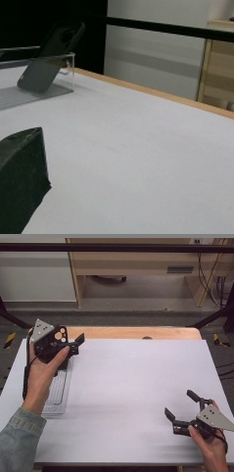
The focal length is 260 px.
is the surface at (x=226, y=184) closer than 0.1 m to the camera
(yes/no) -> No.
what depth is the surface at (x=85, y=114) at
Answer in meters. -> Around 0.424 m.
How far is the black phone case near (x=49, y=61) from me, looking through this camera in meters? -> Around 0.459 m.
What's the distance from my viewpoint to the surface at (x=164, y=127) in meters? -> Around 0.390 m.
